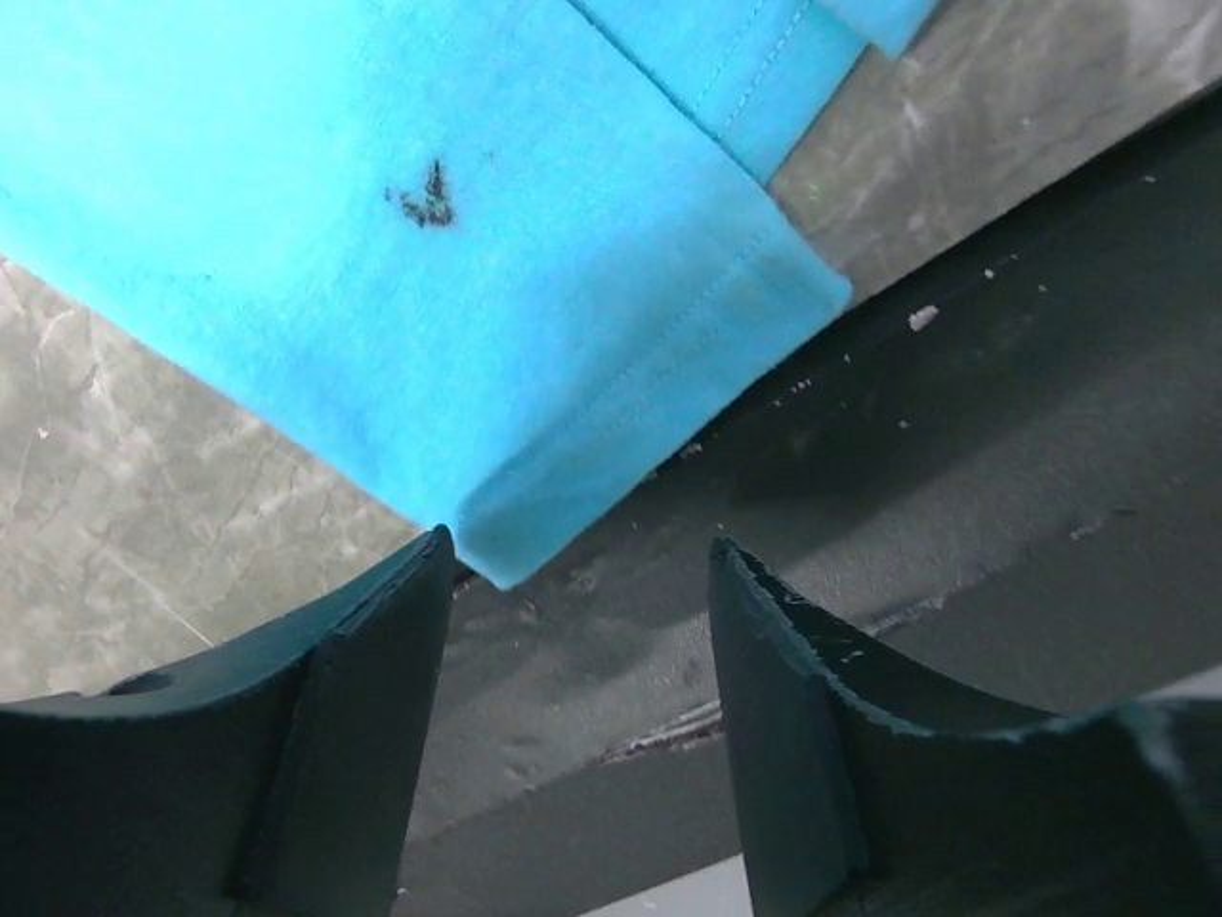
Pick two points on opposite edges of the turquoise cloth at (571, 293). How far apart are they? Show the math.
Physical size ≈ 15.5 cm
Edges: (69, 293), (848, 293)
Size in pixels = 848 - 69 = 779 px
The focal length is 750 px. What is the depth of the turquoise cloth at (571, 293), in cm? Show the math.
Depth = focal length × physical size / size in pixels = 750 × 15.5 / 779 = 14.9 cm
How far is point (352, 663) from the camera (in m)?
0.093
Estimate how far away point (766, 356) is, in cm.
14.4
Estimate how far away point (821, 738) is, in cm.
7.2
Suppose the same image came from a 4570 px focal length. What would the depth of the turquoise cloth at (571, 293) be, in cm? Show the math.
Depth = focal length × physical size / size in pixels = 4570 × 15.5 / 779 = 90.9 cm
